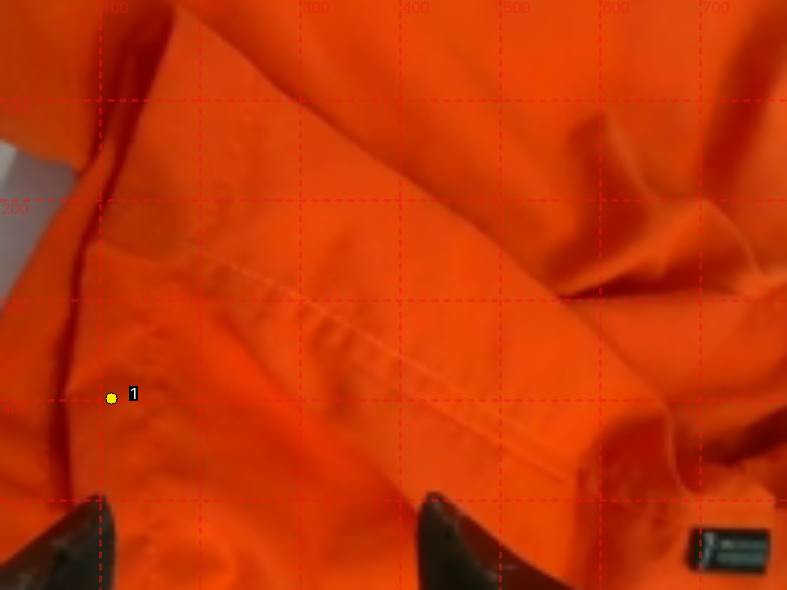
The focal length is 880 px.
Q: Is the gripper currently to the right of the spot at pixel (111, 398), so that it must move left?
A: yes
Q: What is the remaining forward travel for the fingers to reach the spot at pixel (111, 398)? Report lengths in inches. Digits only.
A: 1.8
